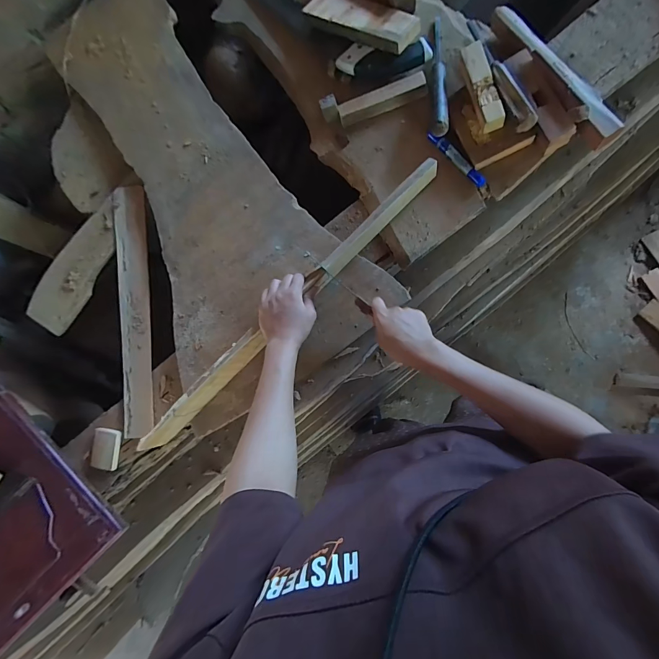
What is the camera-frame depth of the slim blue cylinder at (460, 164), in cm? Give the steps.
Edge pixels: (430, 132), (485, 188)
Physical size parallel to the image plane ≈ 13.6 cm
Size in the image = √((485 − 430)² + (188 − 132)²) = 78 px
Focal length ≈ 340 px
Depth = focal length × physical size ÷ size in the image = 340 × 13.6 ÷ 78 = 59.3 cm
